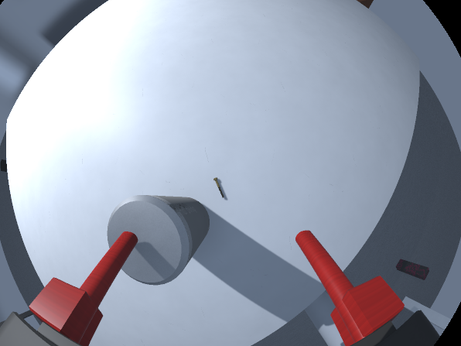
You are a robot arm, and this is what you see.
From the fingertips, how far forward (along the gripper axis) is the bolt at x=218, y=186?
about 125 millimetres
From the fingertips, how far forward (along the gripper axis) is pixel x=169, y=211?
about 10 millimetres
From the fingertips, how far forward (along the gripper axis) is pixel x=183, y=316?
about 54 millimetres
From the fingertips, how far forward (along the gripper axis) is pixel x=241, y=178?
about 130 millimetres
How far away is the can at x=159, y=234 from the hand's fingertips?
about 36 millimetres
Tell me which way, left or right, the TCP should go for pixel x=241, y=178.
right
